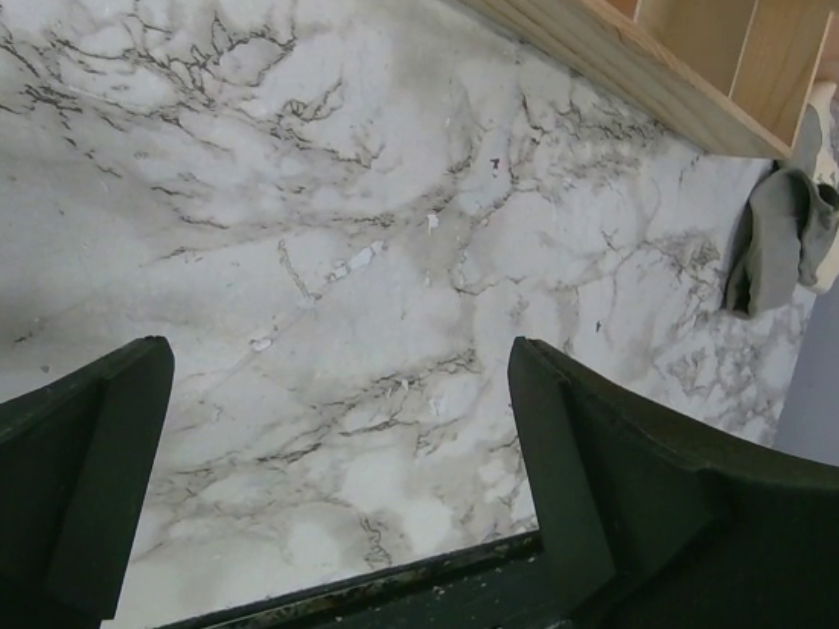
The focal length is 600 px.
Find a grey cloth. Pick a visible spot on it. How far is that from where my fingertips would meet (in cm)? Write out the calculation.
Where the fingertips would meet: pixel (338, 352), depth ≈ 14.9 cm
Grey cloth: pixel (792, 209), depth ≈ 49.9 cm
Ahead = object depth - fingertip depth = 49.9 - 14.9 = 35.0 cm
Right of the fingertips ≈ 36.7 cm
Down from the fingertips ≈ -7.6 cm
Total distance = √(ahead² + right² + down²) = √(35.0² + 36.7² + (-7.6)²) = 51.3 cm
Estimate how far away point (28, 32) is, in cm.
15.9
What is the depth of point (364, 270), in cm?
25.0
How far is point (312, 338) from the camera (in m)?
0.241
